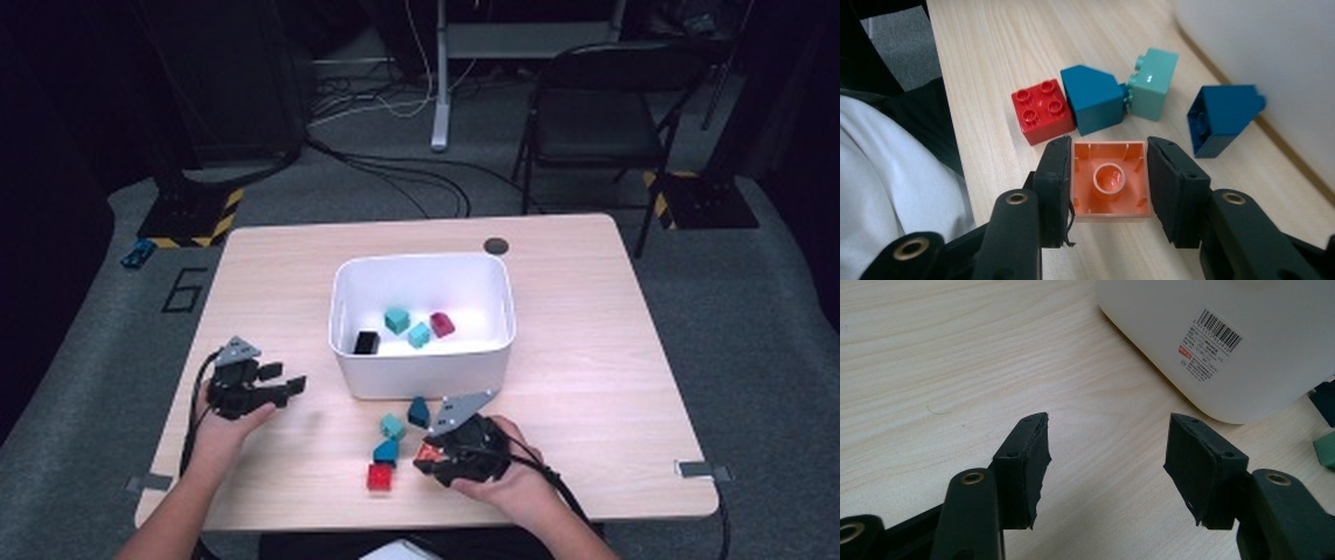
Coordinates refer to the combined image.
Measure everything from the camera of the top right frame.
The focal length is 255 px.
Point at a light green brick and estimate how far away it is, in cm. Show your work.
Location: (1152, 81)
Opposite edges: (1138, 116), (1159, 49)
Size in pixels = sqrt((1159 - 1138)**2 + (116 - 49)**2) = 70 px
True size ~ 4.3 cm
Depth = focal length * true size / size in pixels = 255 * 4.3 / 70 = 15.7 cm
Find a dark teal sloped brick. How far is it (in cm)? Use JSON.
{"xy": [1091, 98], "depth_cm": 14.2}
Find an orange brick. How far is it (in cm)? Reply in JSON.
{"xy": [1109, 179], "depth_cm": 10.8}
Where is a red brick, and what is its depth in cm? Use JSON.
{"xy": [1041, 111], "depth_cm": 15.6}
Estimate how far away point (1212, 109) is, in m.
0.134
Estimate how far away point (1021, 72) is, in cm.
19.6
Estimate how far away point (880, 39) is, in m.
1.165
